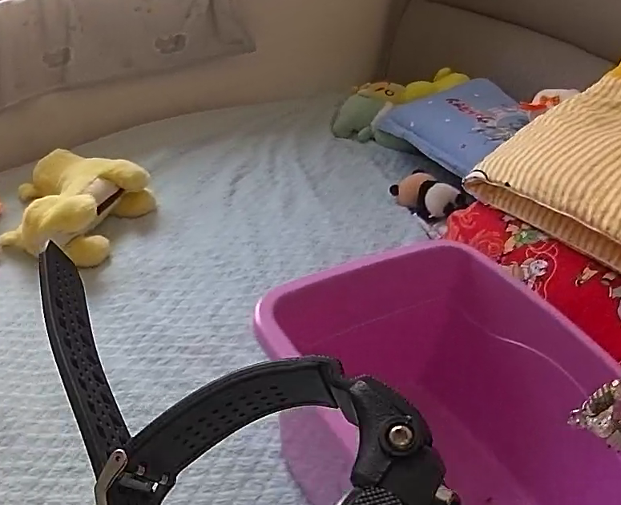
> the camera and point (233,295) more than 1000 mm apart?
No.
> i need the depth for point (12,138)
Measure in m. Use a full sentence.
Point (12,138) is at a depth of 0.976 m.
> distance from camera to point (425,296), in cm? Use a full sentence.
The depth of point (425,296) is 49.4 cm.
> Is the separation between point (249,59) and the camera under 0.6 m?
No.
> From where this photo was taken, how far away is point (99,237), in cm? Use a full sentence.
Point (99,237) has a depth from the camera of 70.5 cm.
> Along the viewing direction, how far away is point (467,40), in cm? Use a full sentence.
Point (467,40) has a depth from the camera of 118.8 cm.
